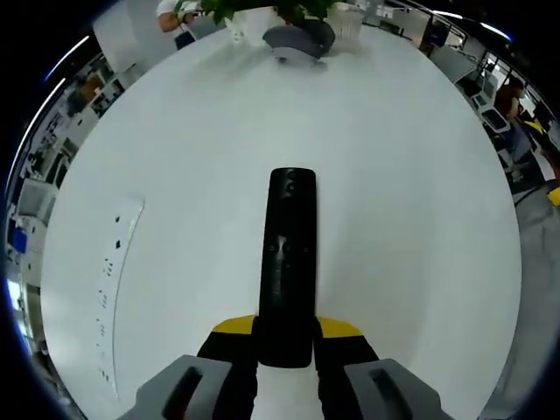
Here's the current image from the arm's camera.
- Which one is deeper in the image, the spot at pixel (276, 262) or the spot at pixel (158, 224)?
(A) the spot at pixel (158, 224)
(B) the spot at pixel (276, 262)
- (A) the spot at pixel (158, 224)
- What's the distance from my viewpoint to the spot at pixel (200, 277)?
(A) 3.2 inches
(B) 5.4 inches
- (B) 5.4 inches
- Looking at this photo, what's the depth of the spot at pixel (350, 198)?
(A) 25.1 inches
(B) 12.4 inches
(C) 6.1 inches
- (C) 6.1 inches
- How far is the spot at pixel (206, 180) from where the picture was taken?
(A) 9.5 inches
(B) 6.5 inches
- (B) 6.5 inches
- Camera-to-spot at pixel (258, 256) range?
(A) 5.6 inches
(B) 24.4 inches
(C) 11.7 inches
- (A) 5.6 inches
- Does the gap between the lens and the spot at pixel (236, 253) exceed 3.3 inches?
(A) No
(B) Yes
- (B) Yes
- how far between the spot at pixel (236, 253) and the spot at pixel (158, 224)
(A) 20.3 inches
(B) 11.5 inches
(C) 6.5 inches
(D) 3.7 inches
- (D) 3.7 inches
